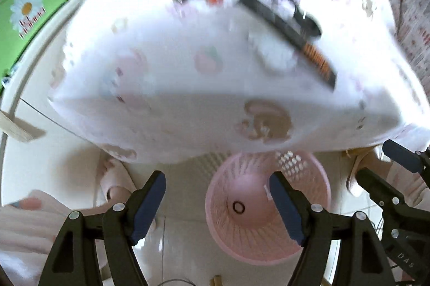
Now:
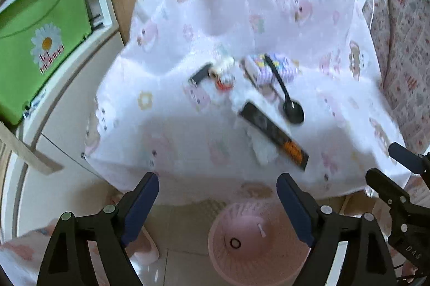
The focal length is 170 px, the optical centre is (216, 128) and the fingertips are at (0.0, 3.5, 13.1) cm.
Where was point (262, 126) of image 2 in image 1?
[268, 18]
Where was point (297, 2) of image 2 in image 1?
out of view
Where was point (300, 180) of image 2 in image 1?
[326, 102]
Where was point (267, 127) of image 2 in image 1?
[276, 21]
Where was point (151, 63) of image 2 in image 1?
out of view
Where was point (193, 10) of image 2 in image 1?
out of view
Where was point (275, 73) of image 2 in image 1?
out of view
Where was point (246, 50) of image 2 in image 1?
out of view
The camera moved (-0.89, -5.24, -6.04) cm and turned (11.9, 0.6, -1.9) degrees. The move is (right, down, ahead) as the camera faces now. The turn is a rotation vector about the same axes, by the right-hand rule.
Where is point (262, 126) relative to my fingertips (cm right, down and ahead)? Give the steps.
Match in image 1: (268, 18)
Lens distortion: too large to triangulate
Estimated depth ≈ 17.0 cm
Right of the camera = (x - centre x) · depth / focal length = (262 - 216) · 17.0 / 170 = 4.6 cm
Down from the camera = (y - centre y) · depth / focal length = (126 - 128) · 17.0 / 170 = -0.2 cm
Offset = (right, down, depth) - fingertips = (4.6, -0.2, 17.0) - (0.0, 3.5, 13.1) = (4.6, -3.7, 3.9) cm
Between the fingers? no
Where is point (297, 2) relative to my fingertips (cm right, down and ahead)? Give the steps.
Match in image 1: out of view, so can't triangulate
Estimated depth ≈ 18.2 cm
Right of the camera ≈ 12.2 cm
Down from the camera ≈ -19.1 cm
Offset = (right, down, depth) - fingertips = (12.2, -19.1, 18.2) - (0.0, 3.5, 13.1) = (12.2, -22.6, 5.1) cm
Between the fingers? no
